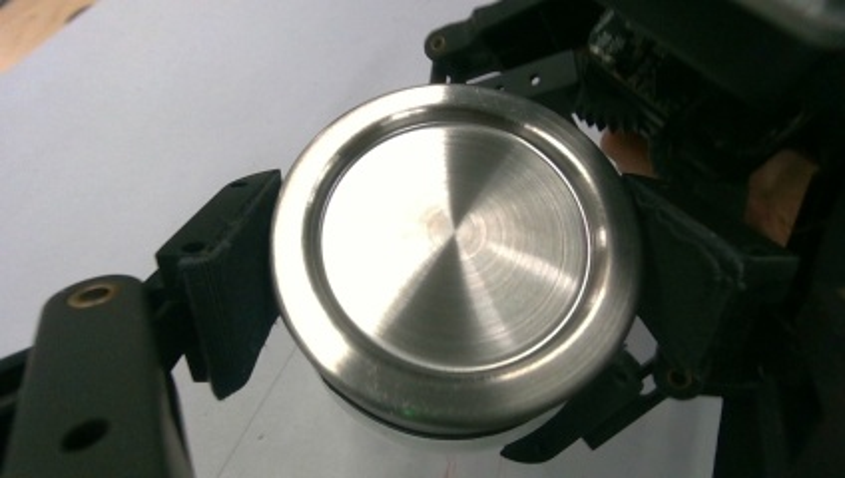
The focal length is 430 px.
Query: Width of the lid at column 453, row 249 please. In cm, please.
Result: 7.0 centimeters
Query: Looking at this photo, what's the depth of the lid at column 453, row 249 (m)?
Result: 0.084 meters
